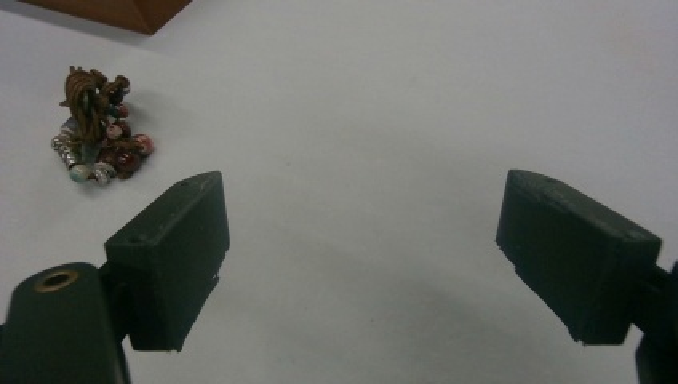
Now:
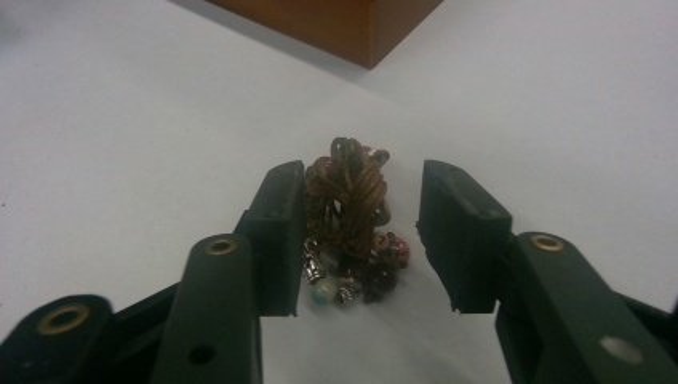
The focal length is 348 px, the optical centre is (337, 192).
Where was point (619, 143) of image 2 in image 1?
[318, 57]
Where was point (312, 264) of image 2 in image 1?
[68, 156]
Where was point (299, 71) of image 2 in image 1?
[93, 44]
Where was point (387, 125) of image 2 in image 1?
[157, 71]
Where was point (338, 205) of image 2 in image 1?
[80, 112]
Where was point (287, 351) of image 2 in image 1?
[58, 219]
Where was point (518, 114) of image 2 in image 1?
[254, 49]
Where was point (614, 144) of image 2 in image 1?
[314, 58]
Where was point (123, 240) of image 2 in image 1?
out of view
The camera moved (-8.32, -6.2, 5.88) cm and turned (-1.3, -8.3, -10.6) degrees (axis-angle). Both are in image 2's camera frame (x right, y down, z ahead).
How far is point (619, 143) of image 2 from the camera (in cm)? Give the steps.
In image 1: (318, 57)
Lens distortion: small
Without the rotation = (318, 57) rotated by (1.3, 8.3, 10.6) degrees = (395, 50)
Disparity in x = 395 - 619 = -224 px
Pixels from centre = 395 - 337 = 58 px
Depth = (focal length * move right - pixels from centre * move ahead) / disparity = (348 * (-8.32) - 58 * 5.88) / (-224) = (-2895.36 - 341.04) / (-224) = -3236.4 / (-224) = 14.4 cm
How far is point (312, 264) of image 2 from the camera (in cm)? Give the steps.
In image 1: (68, 156)
Lens distortion: small
Without the rotation = (68, 156) rotated by (1.3, 8.3, 10.6) degrees = (150, 111)
Disparity in x = 150 - 312 = -162 px
Pixels from centre = 150 - 337 = -187 px
Depth = (focal length * move right - pixels from centre * move ahead) / disparity = (348 * (-8.32) - (-187) * 5.88) / (-162) = (-2895.36 - (-1099.56)) / (-162) = -1795.8 / (-162) = 11.1 cm
